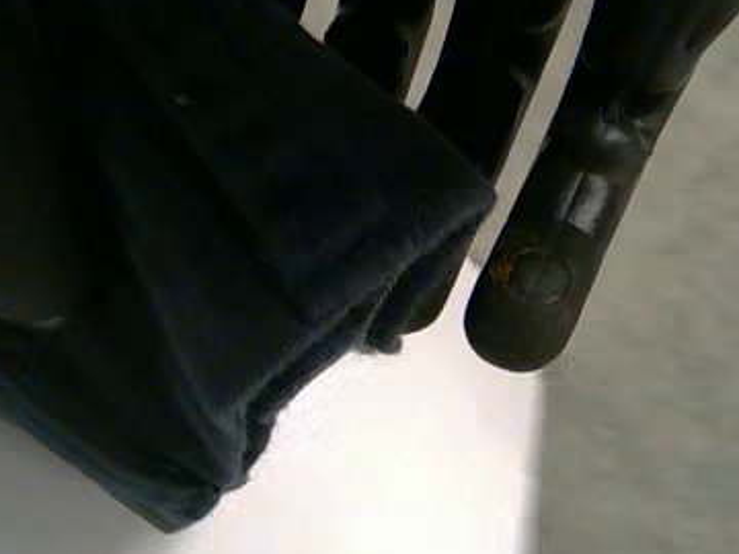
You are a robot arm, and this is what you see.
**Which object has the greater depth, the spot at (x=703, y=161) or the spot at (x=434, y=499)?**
the spot at (x=703, y=161)

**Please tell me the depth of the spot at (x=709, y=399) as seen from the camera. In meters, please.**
approximately 0.662 m

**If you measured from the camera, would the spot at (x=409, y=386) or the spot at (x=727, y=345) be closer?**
the spot at (x=409, y=386)

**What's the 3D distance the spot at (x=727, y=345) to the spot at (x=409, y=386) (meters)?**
approximately 0.325 m

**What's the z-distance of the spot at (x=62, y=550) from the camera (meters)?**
approximately 0.208 m

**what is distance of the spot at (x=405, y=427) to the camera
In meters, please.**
approximately 0.399 m

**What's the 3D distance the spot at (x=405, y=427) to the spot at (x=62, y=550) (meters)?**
approximately 0.217 m

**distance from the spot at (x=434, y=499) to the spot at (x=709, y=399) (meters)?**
approximately 0.363 m

